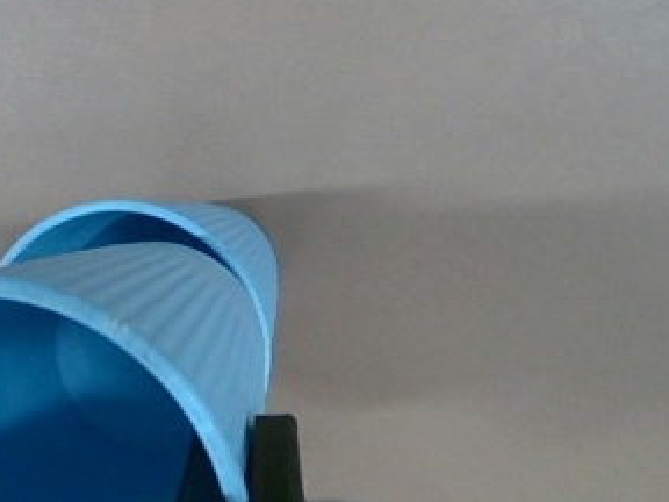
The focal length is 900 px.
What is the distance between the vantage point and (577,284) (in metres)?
0.340

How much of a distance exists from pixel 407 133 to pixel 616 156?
0.077 meters

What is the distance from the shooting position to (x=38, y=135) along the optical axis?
0.350 meters

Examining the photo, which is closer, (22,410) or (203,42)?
(22,410)

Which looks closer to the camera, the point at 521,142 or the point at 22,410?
the point at 22,410

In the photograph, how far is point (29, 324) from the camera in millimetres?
227

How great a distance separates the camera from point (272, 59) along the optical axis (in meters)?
0.335

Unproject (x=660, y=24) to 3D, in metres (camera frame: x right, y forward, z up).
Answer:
(0.118, 0.319, 0.082)

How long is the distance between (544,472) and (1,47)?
0.876 ft

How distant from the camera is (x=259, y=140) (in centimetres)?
34.2

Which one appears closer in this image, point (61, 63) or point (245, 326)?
point (245, 326)

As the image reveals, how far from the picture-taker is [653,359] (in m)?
0.342

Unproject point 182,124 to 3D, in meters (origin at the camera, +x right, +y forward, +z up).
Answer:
(-0.059, 0.343, 0.049)

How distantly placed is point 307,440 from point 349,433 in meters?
0.017

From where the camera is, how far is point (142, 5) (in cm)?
33.6

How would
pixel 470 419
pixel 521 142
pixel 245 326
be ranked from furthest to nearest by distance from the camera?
1. pixel 470 419
2. pixel 521 142
3. pixel 245 326

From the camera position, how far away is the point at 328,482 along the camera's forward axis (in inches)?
14.32

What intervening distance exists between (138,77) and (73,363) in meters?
0.140

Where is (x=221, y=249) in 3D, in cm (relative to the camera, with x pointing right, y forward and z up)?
(-3.4, 27.4, 0.1)

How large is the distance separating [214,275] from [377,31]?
0.152 m

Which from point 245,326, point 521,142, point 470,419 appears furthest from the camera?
point 470,419

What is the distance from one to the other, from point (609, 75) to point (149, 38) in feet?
0.567

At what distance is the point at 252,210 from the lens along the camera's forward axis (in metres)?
0.347
